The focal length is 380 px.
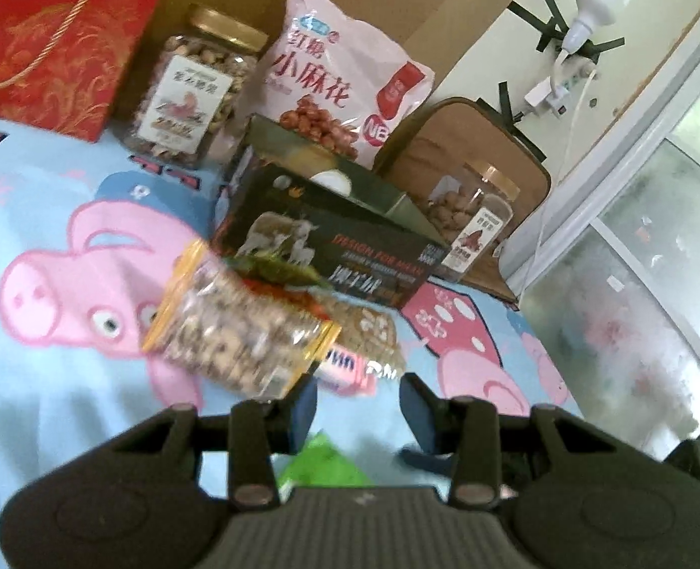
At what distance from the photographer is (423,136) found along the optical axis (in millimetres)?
525

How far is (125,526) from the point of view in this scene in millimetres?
44

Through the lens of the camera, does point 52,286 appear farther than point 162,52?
No

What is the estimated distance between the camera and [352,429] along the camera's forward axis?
22.5 cm

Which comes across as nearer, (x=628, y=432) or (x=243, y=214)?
(x=243, y=214)

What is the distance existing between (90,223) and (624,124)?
0.912 m

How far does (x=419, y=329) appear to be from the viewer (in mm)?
371

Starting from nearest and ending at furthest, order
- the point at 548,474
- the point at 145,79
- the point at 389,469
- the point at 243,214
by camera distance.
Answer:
the point at 548,474
the point at 389,469
the point at 243,214
the point at 145,79

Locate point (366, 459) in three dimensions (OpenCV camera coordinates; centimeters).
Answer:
(0.9, 10.7, 21.2)

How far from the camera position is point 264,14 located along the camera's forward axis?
1.127 feet

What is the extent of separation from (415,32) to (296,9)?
171mm

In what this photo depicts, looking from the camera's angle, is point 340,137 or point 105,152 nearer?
point 105,152

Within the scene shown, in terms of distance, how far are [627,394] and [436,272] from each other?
0.456 m

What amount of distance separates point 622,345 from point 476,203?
43.1 cm

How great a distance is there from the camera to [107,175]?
0.250 meters

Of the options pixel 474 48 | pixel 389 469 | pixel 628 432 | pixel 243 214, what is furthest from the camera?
pixel 628 432

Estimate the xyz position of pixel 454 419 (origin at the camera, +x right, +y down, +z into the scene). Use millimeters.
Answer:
(29, 38, 98)

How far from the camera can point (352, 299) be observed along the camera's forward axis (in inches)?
13.22

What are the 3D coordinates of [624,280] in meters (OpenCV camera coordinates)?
(0.530, -0.013, 0.583)

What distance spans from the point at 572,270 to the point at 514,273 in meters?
0.136

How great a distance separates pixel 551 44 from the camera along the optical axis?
0.458 metres

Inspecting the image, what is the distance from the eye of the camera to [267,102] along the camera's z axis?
365mm

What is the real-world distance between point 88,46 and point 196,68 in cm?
10.6
